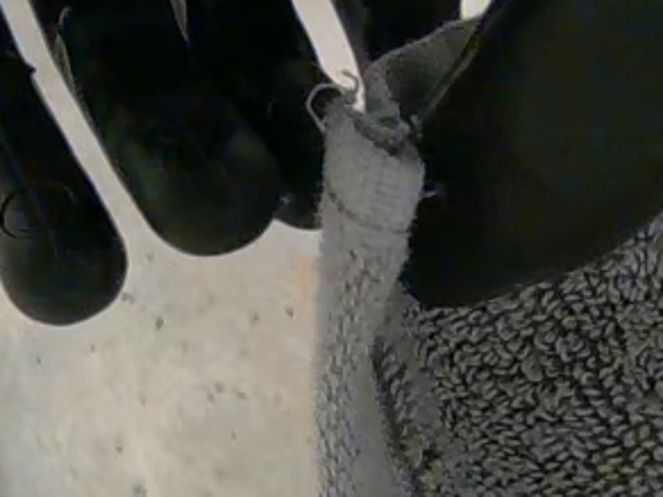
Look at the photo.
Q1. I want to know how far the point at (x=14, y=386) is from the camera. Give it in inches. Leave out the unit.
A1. 24.2

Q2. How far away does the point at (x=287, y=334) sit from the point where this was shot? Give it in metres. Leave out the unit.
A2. 0.591

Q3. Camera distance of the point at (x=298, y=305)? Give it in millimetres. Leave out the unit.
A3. 598

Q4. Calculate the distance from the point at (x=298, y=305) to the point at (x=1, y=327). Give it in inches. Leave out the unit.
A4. 8.7

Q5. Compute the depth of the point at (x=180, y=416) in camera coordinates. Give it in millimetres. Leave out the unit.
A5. 574

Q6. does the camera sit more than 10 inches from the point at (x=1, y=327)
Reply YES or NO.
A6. YES

